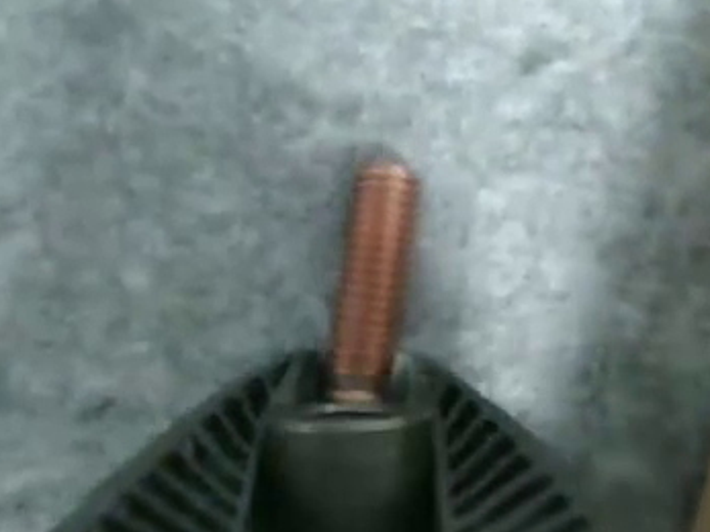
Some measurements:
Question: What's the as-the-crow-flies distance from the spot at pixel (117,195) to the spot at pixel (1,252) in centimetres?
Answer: 1.7 centimeters

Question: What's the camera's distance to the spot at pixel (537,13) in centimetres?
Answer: 12.6 centimeters

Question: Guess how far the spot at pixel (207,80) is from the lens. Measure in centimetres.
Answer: 12.5 centimeters

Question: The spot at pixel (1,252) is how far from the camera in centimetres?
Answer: 12.5 centimeters

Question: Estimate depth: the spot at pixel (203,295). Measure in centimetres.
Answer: 12.4 centimeters

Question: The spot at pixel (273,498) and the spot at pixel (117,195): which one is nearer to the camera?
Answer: The spot at pixel (273,498)

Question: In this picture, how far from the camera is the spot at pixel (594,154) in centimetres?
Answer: 12.5 centimeters

